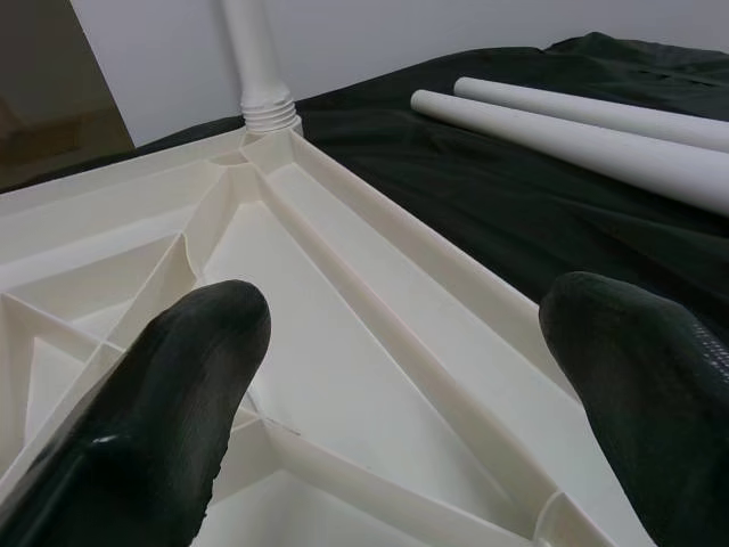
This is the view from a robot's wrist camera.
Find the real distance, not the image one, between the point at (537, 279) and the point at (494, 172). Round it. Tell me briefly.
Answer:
Straight line: 15 centimeters.
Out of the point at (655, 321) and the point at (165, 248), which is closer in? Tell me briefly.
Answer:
It looks like the point at (655, 321) is nearer.
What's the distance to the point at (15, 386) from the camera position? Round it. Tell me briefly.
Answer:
Close to 22 centimeters.
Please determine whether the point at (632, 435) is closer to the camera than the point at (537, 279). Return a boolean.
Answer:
true
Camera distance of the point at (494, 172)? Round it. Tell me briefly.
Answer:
Approximately 39 centimeters.
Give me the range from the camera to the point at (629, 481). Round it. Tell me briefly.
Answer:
About 7 centimeters.
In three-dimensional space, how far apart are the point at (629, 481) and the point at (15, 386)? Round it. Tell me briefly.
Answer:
I'd say 26 centimeters.
